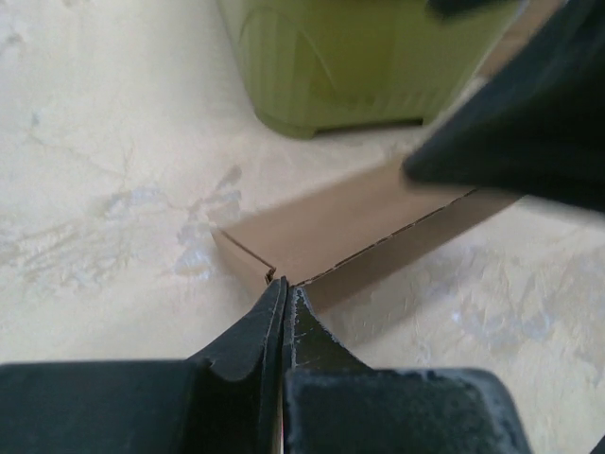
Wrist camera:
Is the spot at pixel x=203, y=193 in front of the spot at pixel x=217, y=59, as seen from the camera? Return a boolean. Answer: True
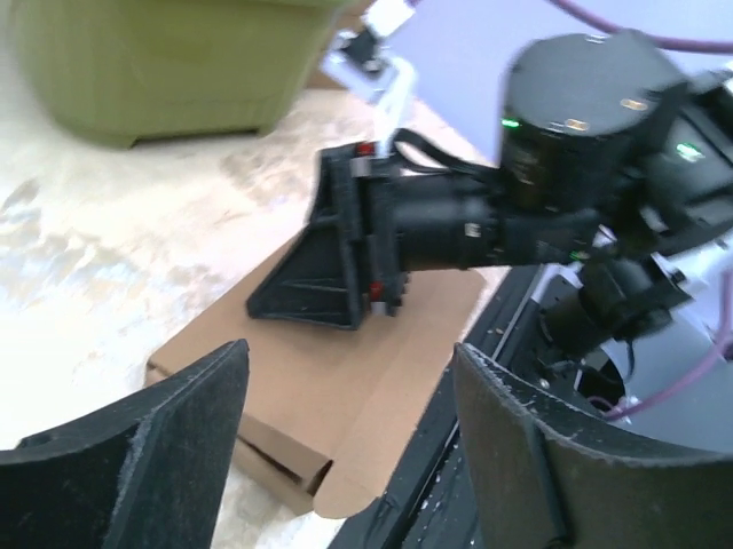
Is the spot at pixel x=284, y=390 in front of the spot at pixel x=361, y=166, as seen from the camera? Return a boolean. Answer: False
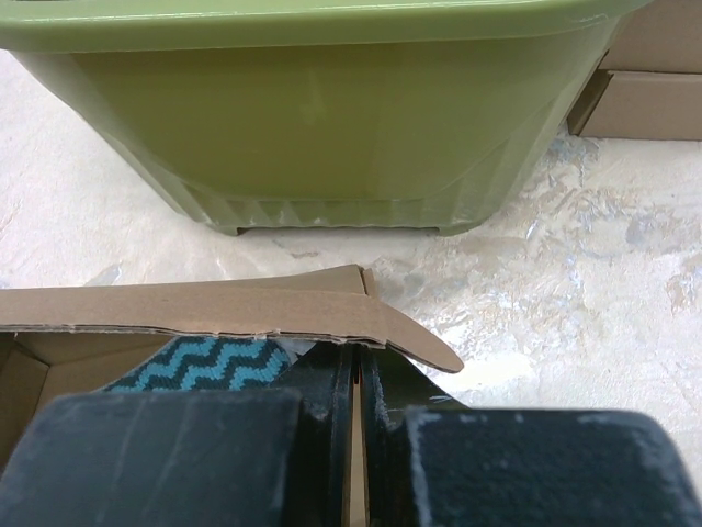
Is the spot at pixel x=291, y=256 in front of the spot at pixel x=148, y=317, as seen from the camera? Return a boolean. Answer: False
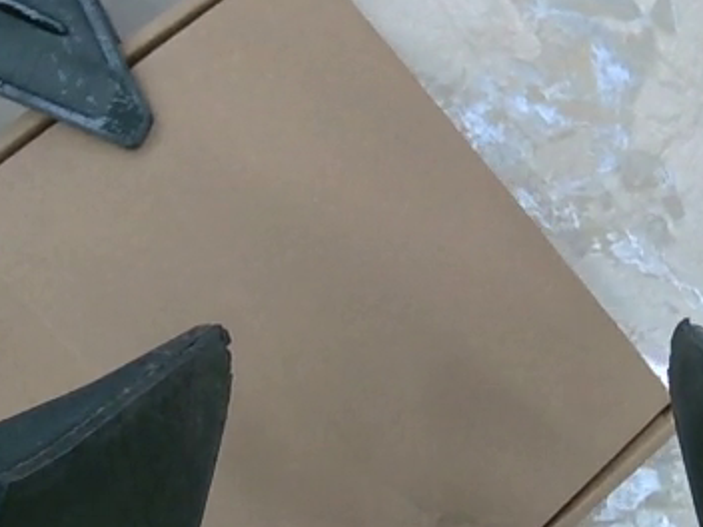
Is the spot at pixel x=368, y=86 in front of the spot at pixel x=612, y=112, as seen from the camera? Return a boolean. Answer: True
